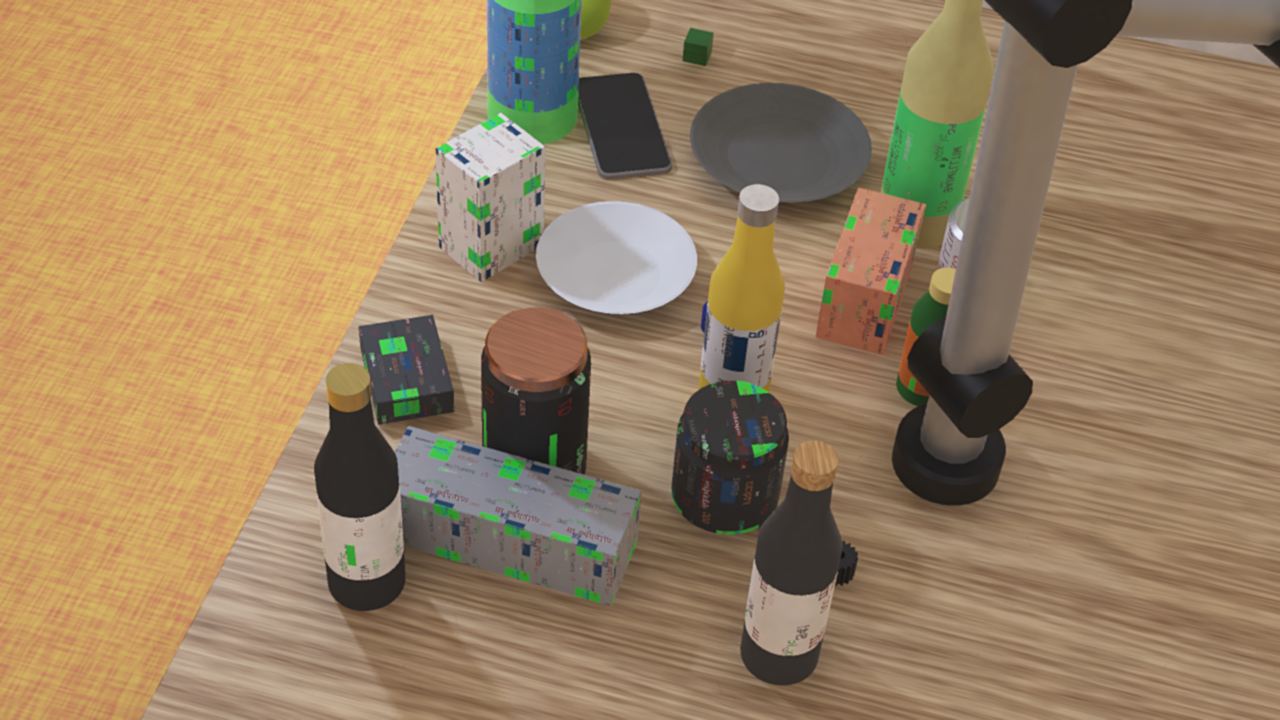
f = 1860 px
<question>Give me the depth of the bottle at (358, 498). Use cm. Leave out the unit.</question>
<answer>132</answer>
<question>Let me know the depth of the box at (406, 369). Use cm. Leave out the unit.</question>
<answer>156</answer>
<question>Guess how far the plate at (616, 257) is from the lens. Use cm. Leave out the unit.</question>
<answer>169</answer>
<question>Pixel (411, 175) and pixel (961, 119): which of them is farther from the lens?</question>
<answer>pixel (411, 175)</answer>
<question>Need to know the nearer one: pixel (514, 565) or pixel (682, 228).</question>
<answer>pixel (514, 565)</answer>
